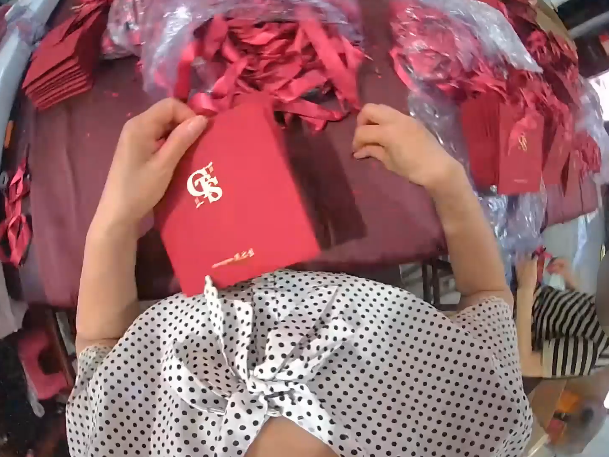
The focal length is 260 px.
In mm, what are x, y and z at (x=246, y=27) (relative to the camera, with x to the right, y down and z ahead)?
(-65, -229, 222)

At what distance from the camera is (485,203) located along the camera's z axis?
368 millimetres

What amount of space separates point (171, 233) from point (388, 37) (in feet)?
1.435

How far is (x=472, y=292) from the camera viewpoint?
27.8 centimetres

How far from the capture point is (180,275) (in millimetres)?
224

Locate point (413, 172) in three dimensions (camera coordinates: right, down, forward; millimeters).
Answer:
(118, -61, 257)

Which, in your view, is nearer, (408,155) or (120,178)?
(120,178)

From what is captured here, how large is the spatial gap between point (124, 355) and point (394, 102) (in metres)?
0.480

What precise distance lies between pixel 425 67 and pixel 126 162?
436 mm

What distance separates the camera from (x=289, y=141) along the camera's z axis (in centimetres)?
31.0

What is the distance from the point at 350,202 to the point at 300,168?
2.98 inches

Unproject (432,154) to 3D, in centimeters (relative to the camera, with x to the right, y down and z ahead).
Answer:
(13.5, -7.9, 24.3)

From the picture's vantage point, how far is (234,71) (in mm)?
240

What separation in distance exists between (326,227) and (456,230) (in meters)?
0.159

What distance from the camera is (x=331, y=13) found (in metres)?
0.221

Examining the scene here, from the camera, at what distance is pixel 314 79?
0.276 m

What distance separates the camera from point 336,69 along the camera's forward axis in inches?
10.60

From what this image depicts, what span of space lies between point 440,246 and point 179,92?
0.392 m

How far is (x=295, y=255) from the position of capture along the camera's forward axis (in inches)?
8.04
